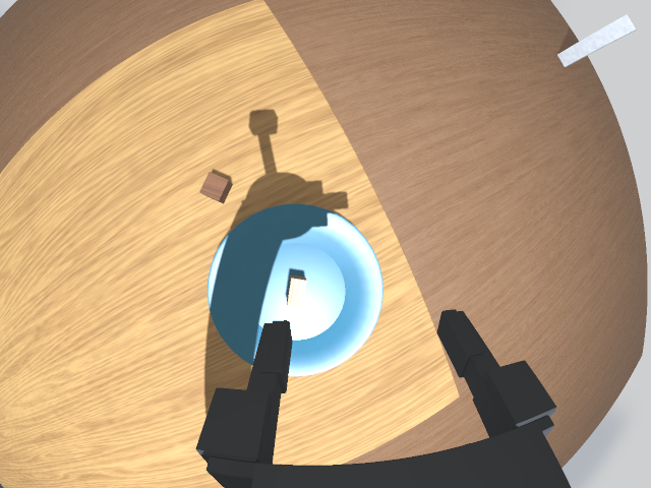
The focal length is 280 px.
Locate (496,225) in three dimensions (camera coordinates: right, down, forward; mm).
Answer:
(1085, -119, 1507)

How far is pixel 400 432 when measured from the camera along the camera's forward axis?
1.369 ft

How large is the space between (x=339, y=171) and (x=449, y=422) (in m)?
1.94

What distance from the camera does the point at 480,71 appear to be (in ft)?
4.89

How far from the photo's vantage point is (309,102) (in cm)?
38.2

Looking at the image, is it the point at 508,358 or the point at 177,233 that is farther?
the point at 508,358

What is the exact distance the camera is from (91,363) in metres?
0.33

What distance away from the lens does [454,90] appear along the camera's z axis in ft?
4.76

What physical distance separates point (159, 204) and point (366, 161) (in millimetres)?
1178

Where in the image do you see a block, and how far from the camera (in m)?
(296, 291), 0.351 m

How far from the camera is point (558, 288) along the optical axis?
5.358 ft

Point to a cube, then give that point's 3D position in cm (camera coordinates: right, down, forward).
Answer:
(216, 187), at (-14.3, -7.4, 33.6)

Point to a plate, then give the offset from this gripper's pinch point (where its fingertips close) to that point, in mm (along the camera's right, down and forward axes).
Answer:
(268,270), offset (-101, -6, 239)

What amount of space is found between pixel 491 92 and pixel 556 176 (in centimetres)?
87.1

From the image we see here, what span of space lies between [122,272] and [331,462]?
488 millimetres

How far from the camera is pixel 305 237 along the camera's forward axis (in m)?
0.38

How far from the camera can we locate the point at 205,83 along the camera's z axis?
1.171ft

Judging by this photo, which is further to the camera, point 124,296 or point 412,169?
point 412,169

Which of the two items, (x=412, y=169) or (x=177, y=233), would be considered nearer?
(x=177, y=233)

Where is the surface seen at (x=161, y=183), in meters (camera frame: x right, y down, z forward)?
(-0.244, -0.090, 0.352)
